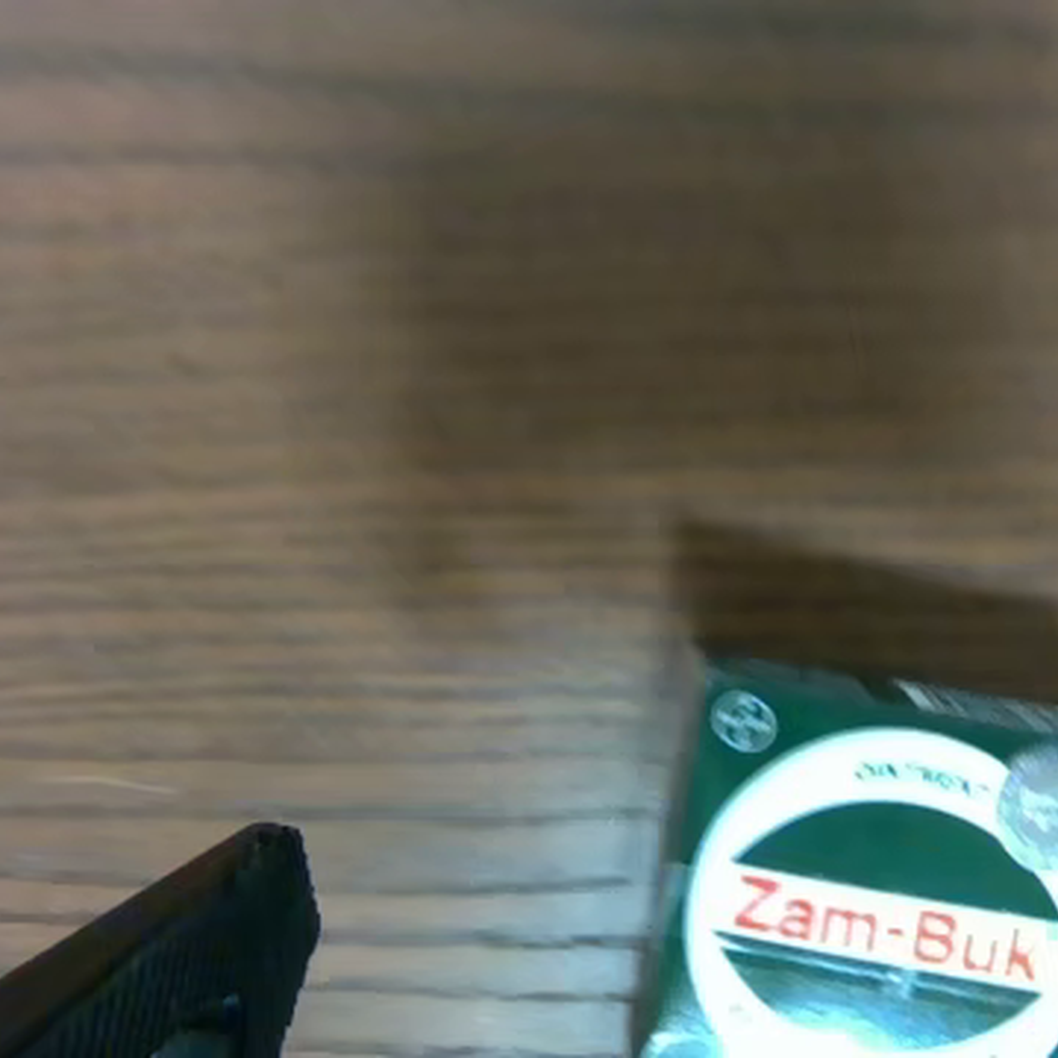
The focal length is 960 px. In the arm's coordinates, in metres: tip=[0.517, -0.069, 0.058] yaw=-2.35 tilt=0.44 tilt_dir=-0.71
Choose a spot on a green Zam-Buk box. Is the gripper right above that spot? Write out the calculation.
Green Zam-Buk box: pixel (889, 794)
Spot straight below the gripper: (669, 764)
Error right in the image ~ 0.030 m
Error up in the image ~ -0.002 m
Image right, in the arm's axes = (cos(yaw), sin(yaw)) = (cos(-2.35), sin(-2.35)) = (-0.703, -0.711)
Image up, in the arm's axes = (-sin(yaw), cos(yaw)) = (0.711, -0.703)
Move = error right * image right + error up * image up = 0.030 * (-0.703, -0.711) + (-0.002) * (0.711, -0.703) = (-0.023, -0.020) m
Target = tip + move = (0.517, -0.069) + (-0.023, -0.020) = (0.494, -0.089) m
Length of the move = sqrt((-0.023)**2 + (-0.020)**2) = 0.030 m
Lined up (within 0.02 m)? 0.030 >= 0.02, so no
